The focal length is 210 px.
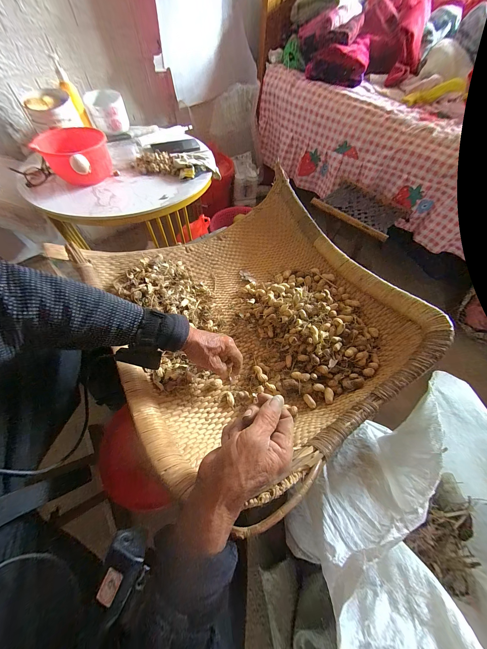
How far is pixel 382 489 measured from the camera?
291 mm

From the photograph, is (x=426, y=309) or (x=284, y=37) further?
(x=284, y=37)

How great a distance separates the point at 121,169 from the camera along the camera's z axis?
2.251 feet

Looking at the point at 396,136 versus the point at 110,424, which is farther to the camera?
the point at 396,136

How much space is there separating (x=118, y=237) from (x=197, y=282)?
83.6 cm

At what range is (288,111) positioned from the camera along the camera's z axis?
1029 millimetres

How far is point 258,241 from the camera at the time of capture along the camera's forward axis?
0.673 meters

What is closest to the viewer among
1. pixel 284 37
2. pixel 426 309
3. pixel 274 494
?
pixel 274 494

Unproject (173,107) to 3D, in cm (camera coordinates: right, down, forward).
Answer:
(-31.0, -96.1, 94.2)

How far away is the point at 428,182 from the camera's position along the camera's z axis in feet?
2.707

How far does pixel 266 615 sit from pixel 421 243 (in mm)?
1329

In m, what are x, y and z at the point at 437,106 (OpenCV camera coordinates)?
(0.817, -0.918, 0.895)

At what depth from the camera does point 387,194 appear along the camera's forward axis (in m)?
0.941

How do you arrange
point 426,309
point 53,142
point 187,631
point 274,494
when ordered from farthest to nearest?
point 53,142, point 426,309, point 274,494, point 187,631

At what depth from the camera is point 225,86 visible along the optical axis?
96.9 cm

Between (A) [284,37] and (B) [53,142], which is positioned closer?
(B) [53,142]

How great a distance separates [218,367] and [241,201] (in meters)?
1.130

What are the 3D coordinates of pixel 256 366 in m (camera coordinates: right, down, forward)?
(0.030, 0.095, 0.474)

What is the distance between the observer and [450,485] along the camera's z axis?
0.363 metres

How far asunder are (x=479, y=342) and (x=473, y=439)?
81.7 cm

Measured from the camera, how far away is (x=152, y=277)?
52.8 centimetres

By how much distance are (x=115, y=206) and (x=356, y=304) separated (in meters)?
0.696

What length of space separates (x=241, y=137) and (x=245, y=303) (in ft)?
3.678
